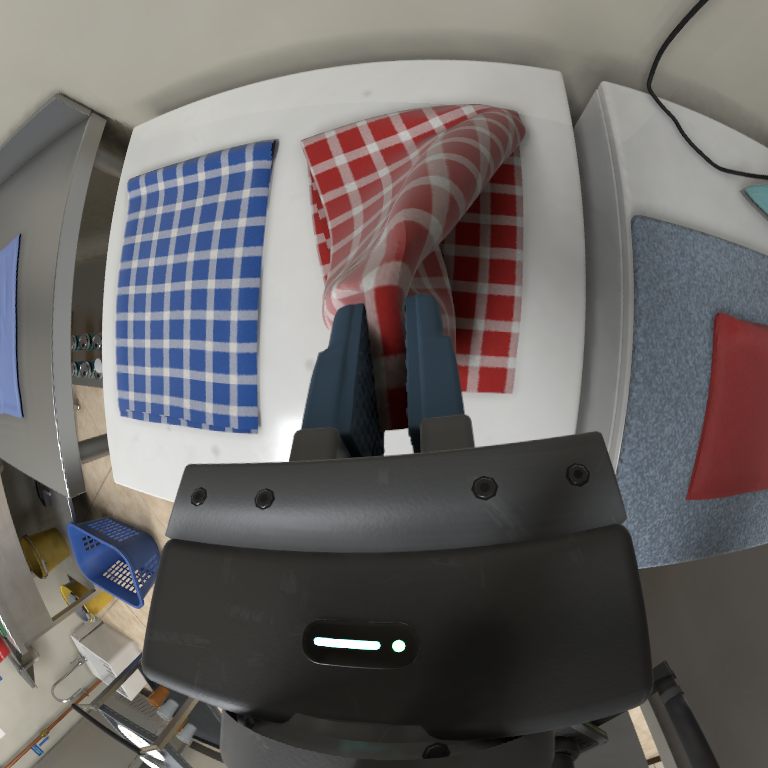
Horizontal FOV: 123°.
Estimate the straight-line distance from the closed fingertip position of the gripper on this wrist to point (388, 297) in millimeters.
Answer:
24

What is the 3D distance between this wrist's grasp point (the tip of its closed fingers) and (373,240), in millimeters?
107

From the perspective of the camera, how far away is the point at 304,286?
0.338 m

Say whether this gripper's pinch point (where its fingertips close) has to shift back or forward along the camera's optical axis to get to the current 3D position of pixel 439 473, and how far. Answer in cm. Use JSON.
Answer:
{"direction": "back", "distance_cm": 6.6}

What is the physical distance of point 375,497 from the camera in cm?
6.4

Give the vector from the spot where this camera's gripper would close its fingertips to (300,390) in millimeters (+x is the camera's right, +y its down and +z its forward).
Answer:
(-87, 23, 221)

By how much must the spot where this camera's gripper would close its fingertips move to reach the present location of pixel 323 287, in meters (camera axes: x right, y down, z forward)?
(-0.062, -0.077, 0.205)

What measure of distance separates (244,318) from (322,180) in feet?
0.521

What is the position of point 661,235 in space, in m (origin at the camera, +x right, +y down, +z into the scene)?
(0.273, -0.146, 0.258)

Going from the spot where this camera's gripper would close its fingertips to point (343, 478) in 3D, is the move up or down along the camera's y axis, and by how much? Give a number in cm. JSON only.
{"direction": "down", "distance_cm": 3.4}

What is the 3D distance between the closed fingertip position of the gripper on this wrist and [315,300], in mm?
229

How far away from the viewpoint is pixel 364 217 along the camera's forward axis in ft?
0.911

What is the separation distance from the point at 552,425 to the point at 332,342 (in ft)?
0.913

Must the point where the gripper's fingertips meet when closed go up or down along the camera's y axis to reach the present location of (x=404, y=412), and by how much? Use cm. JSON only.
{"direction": "down", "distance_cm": 2.5}

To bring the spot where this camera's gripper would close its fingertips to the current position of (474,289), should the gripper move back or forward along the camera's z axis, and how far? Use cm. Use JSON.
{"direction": "forward", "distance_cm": 18.1}

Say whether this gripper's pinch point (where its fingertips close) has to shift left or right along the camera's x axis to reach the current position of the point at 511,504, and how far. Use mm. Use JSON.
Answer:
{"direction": "right", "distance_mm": 18}

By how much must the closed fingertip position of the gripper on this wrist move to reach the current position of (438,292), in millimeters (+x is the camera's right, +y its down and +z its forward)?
(38, -54, 135)

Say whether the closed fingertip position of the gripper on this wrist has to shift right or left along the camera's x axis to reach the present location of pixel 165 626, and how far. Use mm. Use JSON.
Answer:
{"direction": "left", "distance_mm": 47}

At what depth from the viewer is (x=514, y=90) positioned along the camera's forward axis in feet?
0.911

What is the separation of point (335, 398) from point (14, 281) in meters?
0.705
